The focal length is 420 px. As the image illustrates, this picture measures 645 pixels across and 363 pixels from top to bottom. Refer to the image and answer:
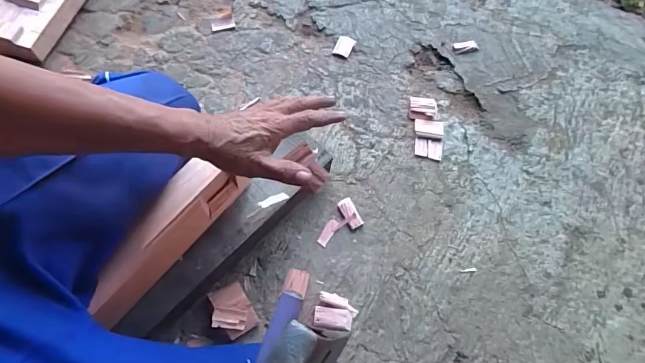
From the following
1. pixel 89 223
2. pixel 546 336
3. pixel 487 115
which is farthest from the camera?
pixel 487 115

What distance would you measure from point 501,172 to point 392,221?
22.8 cm

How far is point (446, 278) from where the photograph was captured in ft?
2.199

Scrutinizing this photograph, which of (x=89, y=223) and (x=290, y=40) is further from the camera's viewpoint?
(x=290, y=40)

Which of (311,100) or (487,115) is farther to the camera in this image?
(487,115)

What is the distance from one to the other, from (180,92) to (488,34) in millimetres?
677

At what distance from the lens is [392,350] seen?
621 mm

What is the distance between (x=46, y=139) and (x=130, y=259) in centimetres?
19.0

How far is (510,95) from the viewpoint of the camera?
2.726 ft

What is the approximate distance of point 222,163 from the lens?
1.472ft

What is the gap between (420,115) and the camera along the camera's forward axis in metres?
0.789

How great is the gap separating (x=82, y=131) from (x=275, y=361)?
0.263m

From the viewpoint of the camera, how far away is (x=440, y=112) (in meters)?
0.807

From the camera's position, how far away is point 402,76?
836 mm

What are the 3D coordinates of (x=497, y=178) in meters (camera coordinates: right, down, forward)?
(0.314, -0.005, 0.749)

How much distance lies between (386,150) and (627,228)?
0.440 metres

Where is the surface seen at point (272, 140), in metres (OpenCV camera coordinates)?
(-0.055, -0.046, 0.459)

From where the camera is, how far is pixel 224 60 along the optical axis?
0.826m

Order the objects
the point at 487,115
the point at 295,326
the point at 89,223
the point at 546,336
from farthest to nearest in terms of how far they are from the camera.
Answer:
1. the point at 487,115
2. the point at 546,336
3. the point at 89,223
4. the point at 295,326

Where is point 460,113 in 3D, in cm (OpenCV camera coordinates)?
(26.9, -13.3, 81.0)

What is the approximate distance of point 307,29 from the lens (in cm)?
87.8

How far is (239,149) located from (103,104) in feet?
0.436

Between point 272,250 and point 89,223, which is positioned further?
point 272,250
